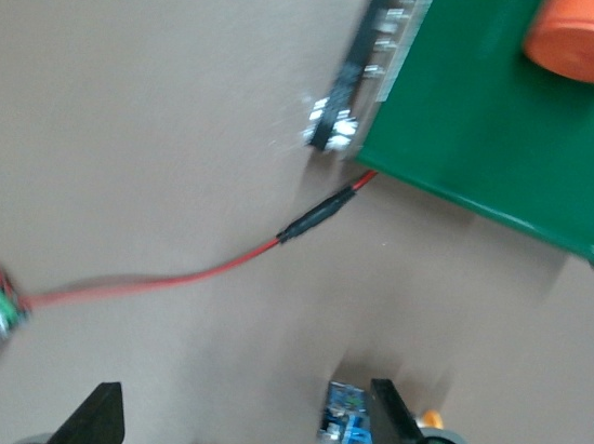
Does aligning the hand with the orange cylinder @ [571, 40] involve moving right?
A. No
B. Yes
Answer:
B.
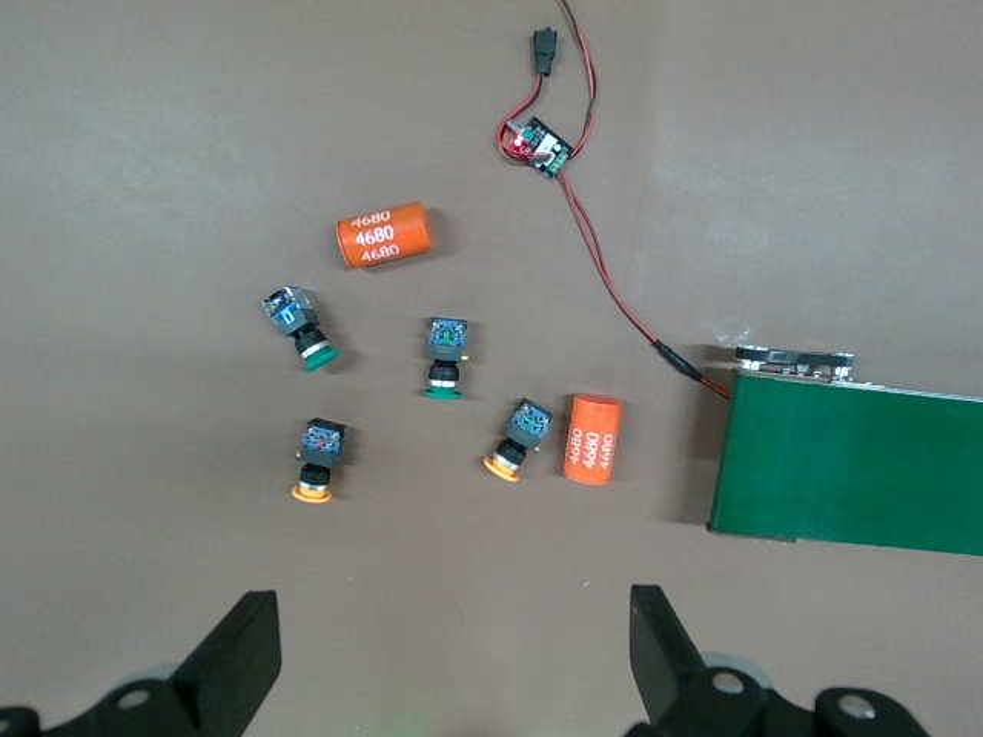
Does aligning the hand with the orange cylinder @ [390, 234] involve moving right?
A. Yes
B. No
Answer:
B.
